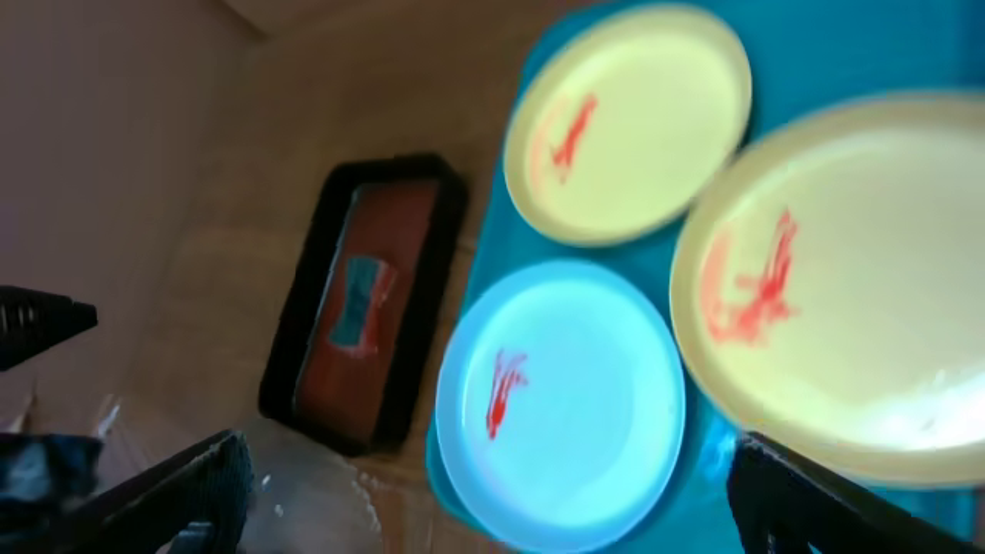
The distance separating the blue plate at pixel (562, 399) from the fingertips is 10 inches.
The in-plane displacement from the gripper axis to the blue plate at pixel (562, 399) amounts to 2 inches to the right and 6 inches down.
